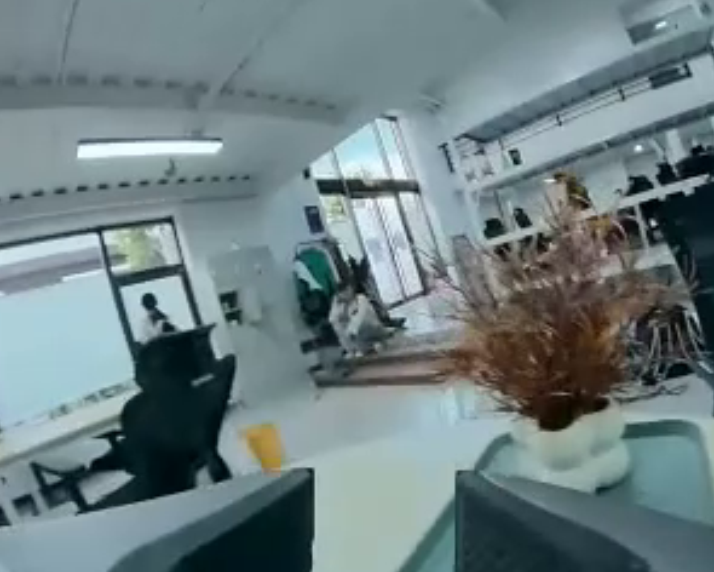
Of the surface at [262, 444] and the surface at [681, 372], which sits deeper in the scene? The surface at [262, 444].
Tell me how far into the scene the surface at [139, 39] sits, measured from the camera. 1.92 m.
Is the gap between the camera and the surface at [175, 78] smaller than 2 m? No.
Give the 3D distance separating the surface at [175, 78] and the surface at [233, 110]. 0.55 m.
In terms of distance to the camera, which is greater: the surface at [139, 88] or the surface at [233, 110]? The surface at [233, 110].
How far is the surface at [139, 88] located from the surface at [262, 444]? 2.68 m.
So how far is the surface at [83, 76] from the surface at [139, 39]? 0.49 m.
What's the camera's distance to the surface at [83, 76]? 1.99 m.
